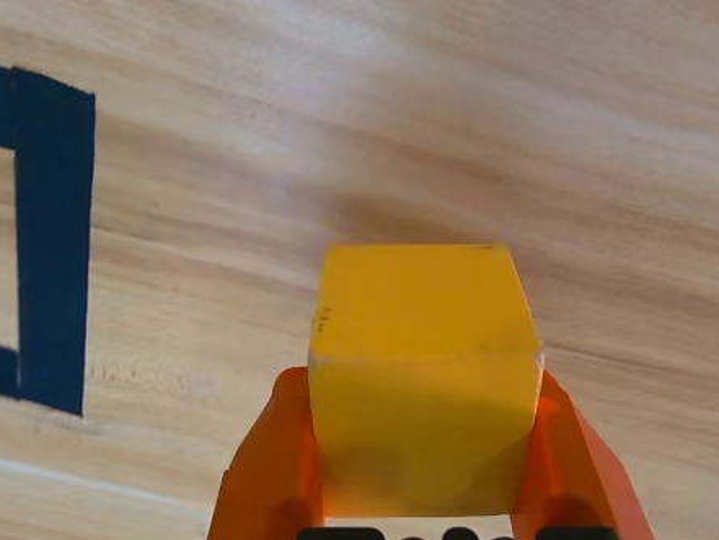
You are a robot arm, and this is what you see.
(1) Give me the range from the camera to the yellow cube. I need it in inches. No need to be exact.
Solution: 4 inches
(2) Does a 2 inches opening suffice to grasp the yellow cube across its width? Answer yes or no.
Solution: yes
